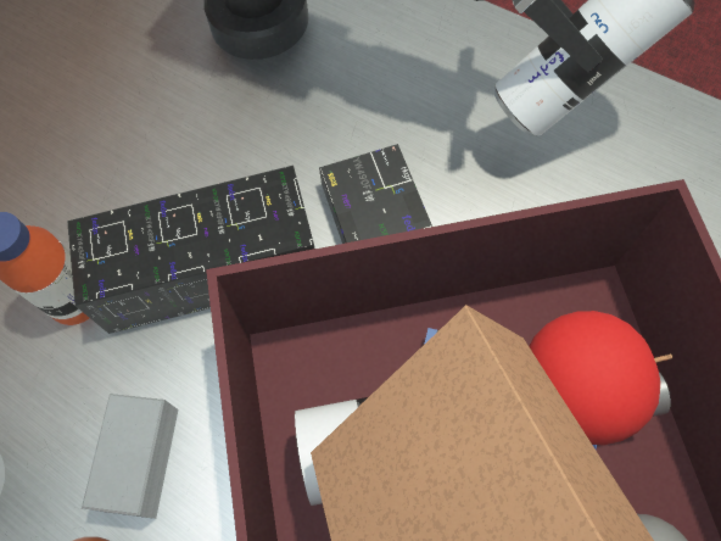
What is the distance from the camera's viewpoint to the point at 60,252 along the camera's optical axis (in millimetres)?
453

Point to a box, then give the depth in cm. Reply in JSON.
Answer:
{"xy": [373, 195], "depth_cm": 52.5}

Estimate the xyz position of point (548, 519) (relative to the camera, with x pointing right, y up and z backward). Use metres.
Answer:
(0.070, -0.093, -0.249)

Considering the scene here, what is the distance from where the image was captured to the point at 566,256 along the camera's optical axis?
48.5 centimetres

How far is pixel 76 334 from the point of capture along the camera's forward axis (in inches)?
20.19

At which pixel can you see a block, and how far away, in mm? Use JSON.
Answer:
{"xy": [130, 456], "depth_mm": 437}

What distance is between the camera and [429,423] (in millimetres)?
312

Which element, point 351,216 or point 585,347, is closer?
point 585,347

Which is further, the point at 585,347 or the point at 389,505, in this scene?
the point at 585,347

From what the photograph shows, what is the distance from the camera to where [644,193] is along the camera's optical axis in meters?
0.416

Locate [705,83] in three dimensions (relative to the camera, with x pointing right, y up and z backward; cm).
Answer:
(70.6, 38.3, -139.6)

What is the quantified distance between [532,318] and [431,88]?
0.231 meters

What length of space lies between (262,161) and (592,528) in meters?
0.420

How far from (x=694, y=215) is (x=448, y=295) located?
177mm

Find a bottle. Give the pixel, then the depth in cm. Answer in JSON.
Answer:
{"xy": [31, 265], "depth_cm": 43.2}

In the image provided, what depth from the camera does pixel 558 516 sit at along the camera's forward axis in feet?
0.810

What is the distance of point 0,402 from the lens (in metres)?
0.492

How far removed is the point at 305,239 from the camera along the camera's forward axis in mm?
468

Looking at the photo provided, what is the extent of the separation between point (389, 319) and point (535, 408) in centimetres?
23.2
